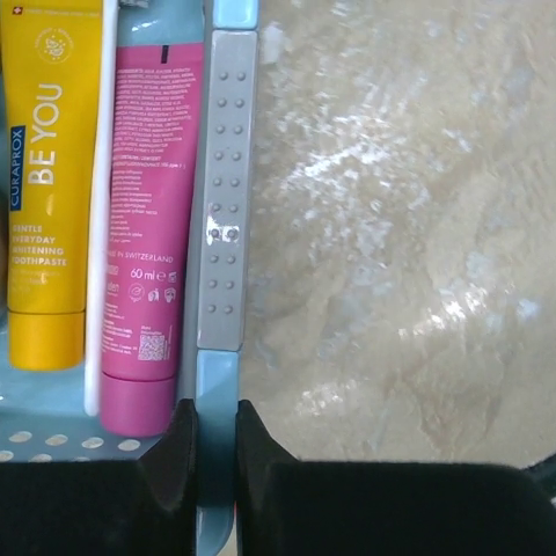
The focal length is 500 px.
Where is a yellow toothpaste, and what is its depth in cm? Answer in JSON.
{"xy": [49, 28], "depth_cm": 17.9}
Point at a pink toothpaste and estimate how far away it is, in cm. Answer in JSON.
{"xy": [158, 70], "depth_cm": 18.1}
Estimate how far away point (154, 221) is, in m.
0.181
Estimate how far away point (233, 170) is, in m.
0.119
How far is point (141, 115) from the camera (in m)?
0.182
